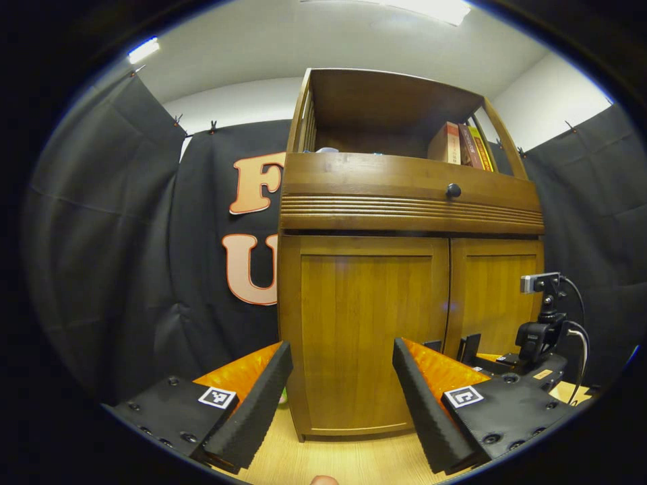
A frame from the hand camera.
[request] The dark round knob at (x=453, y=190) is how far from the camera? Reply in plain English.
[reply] 0.296 m from the camera.
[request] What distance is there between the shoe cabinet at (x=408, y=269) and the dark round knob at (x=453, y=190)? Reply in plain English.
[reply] They're about 0.166 m apart.
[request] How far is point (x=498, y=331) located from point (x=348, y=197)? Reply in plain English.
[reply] ~0.413 m
